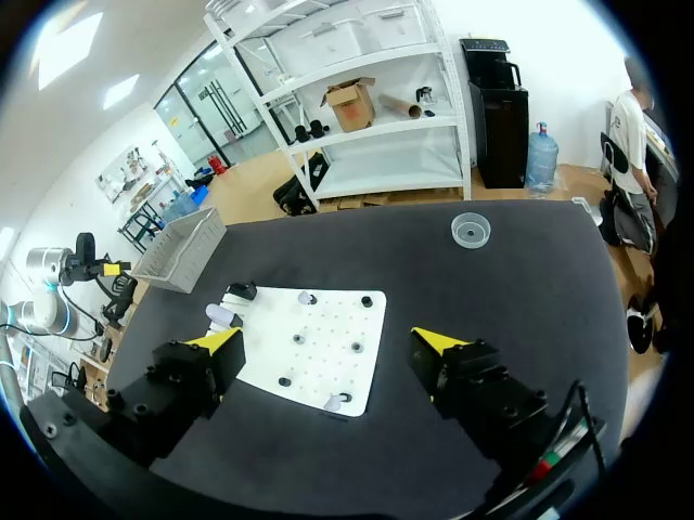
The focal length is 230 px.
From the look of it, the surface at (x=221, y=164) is 3.81 m from the camera.
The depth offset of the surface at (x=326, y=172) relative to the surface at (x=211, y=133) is -1.56 m.
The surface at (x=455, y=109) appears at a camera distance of 0.89 m.
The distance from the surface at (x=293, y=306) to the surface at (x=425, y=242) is 0.22 m.
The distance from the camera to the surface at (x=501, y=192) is 1.22 m.
